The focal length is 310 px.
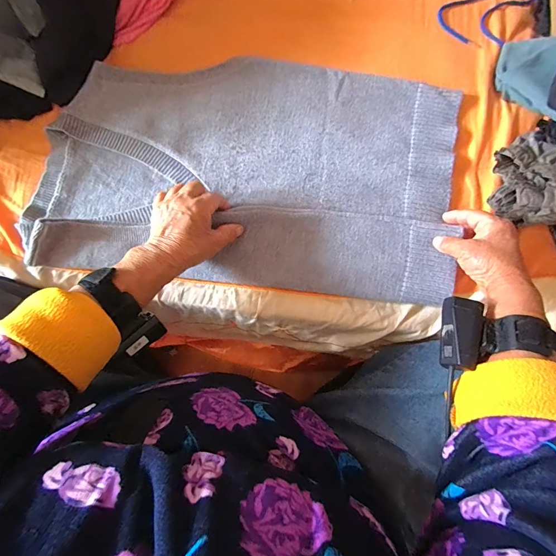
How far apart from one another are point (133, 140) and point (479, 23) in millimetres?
578

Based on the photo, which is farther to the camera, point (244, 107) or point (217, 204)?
point (244, 107)

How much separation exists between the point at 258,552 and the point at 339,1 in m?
0.707

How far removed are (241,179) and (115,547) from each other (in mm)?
395

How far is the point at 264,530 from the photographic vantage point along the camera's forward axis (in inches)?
7.10

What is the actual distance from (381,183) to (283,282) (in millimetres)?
195

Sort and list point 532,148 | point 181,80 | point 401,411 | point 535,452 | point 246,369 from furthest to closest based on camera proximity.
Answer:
point 246,369, point 181,80, point 532,148, point 401,411, point 535,452

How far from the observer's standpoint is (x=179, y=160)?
1.454ft

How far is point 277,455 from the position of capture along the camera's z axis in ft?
0.906

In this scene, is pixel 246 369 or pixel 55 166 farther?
pixel 246 369

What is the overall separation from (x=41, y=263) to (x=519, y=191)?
608mm

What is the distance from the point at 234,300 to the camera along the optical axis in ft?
1.353

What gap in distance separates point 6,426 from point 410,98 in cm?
59.0

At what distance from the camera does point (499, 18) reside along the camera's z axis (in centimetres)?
50.7

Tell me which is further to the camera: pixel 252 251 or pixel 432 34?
pixel 432 34

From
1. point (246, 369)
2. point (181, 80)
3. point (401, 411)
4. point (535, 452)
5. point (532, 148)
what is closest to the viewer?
point (535, 452)

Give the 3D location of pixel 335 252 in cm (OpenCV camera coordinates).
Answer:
(7.6, -3.4, 41.2)

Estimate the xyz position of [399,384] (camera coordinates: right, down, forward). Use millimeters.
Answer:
(140, 122, 358)

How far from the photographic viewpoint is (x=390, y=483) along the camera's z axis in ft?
1.068

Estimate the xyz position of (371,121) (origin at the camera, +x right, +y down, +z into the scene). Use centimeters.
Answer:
(13.7, -22.9, 45.7)

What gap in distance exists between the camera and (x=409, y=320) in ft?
1.325

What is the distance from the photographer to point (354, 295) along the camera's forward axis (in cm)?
41.1

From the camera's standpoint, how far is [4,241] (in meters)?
0.421
